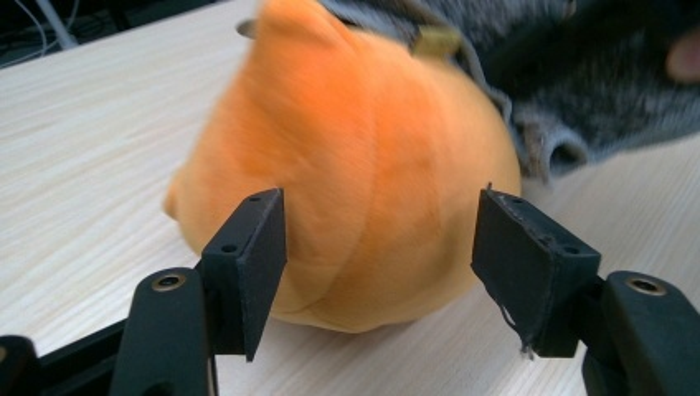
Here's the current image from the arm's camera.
Which way across the photo must the plush cloth near <613, 108> be dragged so that it reaches the small paper-like tag? Select right or left.
[A] right [B] left
B
In image coordinates, must the plush cloth near <613, 108> move up or down to reach the small paper-like tag?
[A] up [B] down
A
To get to the orange plush, must the plush cloth near <613, 108> move right or left in the picture?
[A] left [B] right
A
Is the orange plush down or up from the small paper-like tag, going by the image?
[A] down [B] up
A
